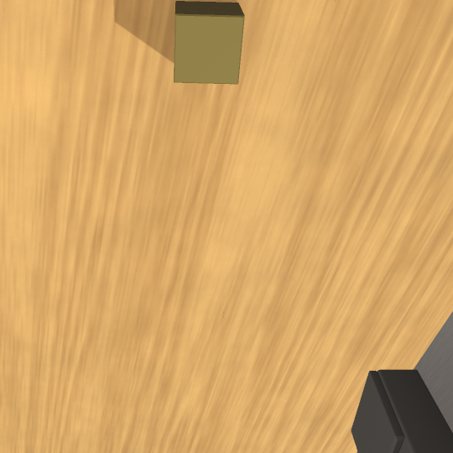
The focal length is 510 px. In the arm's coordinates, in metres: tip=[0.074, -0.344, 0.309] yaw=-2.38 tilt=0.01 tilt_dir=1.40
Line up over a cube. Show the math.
Cube: at (207, 42)
Going straight down, the gripper lands at: (166, 47)
Gap right in the picture: about 0.029 m
Gap up in the picture: about 0.014 m
Picture right, in the arm's axes = (cos(yaw), sin(yaw)) = (cos(-2.38), sin(-2.38)) = (-0.724, -0.690)
Picture up, in the arm's axes = (-sin(yaw), cos(yaw)) = (0.690, -0.724)
Move = gap right * picture right + gap up * picture up = 0.029 * (-0.724, -0.690) + 0.014 * (0.690, -0.724) = (-0.011, -0.030) m
New position = tip + move = (0.074, -0.344) + (-0.011, -0.030) = (0.063, -0.374) m
Distance to move = sqrt((-0.011)^2 + (-0.030)^2) = 0.032 m
Already lined up (within 0.02 m)? 0.032 >= 0.02, so no
